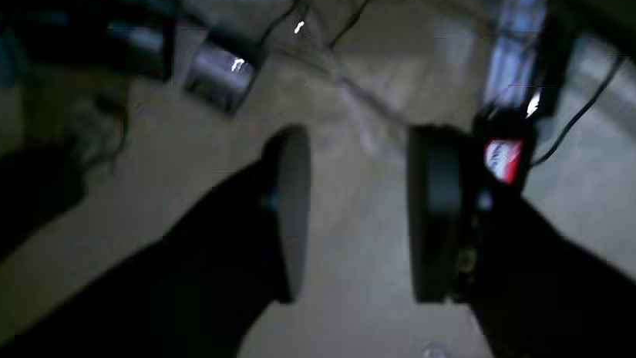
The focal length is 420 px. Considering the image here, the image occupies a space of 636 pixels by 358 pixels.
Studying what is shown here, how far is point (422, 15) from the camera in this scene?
57.5 cm

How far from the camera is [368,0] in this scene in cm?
58.1

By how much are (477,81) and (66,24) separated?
0.61m

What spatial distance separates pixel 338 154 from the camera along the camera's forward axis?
2.345 ft

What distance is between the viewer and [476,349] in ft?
2.67

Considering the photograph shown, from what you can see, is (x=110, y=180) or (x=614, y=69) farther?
(x=110, y=180)

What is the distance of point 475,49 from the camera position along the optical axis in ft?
1.91

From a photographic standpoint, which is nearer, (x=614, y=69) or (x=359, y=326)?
(x=614, y=69)

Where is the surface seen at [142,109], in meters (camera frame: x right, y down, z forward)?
(-0.291, -0.116, 0.739)

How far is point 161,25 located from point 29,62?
0.24 meters

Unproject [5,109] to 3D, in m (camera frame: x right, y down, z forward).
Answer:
(-0.520, -0.116, 0.762)

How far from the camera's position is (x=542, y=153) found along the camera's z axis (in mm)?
669

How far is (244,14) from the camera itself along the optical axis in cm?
62.9

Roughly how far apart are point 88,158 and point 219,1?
39.1 cm

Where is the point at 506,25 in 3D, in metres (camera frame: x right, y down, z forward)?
(0.261, -0.213, 0.551)

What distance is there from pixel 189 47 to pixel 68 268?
585 mm

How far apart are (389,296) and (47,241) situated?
0.71m

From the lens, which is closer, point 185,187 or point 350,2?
point 350,2

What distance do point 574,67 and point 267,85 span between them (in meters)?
0.47

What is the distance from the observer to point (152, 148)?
77.5 cm

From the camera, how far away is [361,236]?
2.543ft
